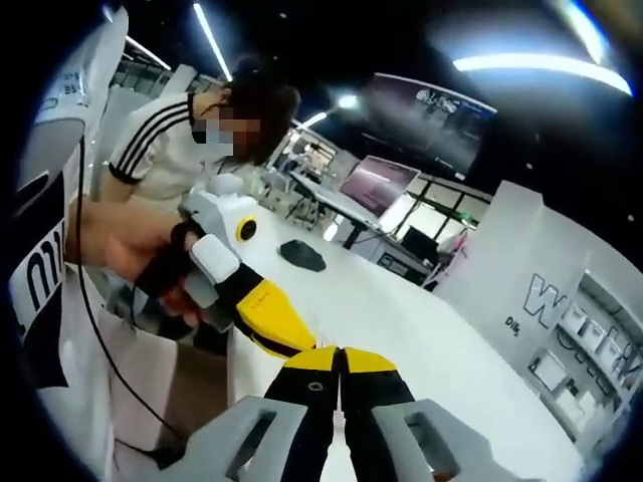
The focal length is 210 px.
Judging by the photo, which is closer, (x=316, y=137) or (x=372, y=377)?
(x=372, y=377)

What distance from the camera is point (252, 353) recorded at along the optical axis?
0.561 feet

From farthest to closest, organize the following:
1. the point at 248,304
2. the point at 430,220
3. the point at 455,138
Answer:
the point at 430,220
the point at 455,138
the point at 248,304

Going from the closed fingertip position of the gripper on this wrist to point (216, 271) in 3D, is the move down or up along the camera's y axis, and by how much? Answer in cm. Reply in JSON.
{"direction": "up", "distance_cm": 4.1}

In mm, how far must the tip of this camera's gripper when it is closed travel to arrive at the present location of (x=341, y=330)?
172

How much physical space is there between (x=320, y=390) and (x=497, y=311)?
9.693 feet

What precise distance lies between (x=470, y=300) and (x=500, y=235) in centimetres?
99.7

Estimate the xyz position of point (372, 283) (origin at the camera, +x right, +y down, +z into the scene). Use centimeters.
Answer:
(10.9, 9.7, 59.0)

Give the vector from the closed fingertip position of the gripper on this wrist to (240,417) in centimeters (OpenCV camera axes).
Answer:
(-4.0, -0.3, -8.2)

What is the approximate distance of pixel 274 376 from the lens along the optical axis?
0.532 feet

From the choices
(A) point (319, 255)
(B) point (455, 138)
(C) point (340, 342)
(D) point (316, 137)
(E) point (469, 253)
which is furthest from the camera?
(D) point (316, 137)

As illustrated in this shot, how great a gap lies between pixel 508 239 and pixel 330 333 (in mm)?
3022

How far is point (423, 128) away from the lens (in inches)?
25.37

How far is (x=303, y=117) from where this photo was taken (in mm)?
4681

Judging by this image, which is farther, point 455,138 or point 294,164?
point 294,164

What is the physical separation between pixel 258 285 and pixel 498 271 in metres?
3.016

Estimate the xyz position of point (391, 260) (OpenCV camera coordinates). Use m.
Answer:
(0.693, 0.134, 2.486)

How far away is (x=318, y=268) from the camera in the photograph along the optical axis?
42.9 centimetres

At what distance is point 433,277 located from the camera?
2672mm

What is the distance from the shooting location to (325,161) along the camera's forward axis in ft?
16.289

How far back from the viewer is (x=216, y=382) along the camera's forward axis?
22.8cm

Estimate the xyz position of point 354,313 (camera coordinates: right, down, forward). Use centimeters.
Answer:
(3.6, 11.4, 36.2)

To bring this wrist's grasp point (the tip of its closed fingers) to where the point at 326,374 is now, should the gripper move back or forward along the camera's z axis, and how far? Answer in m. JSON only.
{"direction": "back", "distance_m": 0.048}

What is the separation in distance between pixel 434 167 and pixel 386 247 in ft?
5.894

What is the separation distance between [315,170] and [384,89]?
14.693ft

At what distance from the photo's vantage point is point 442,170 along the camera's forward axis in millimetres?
611
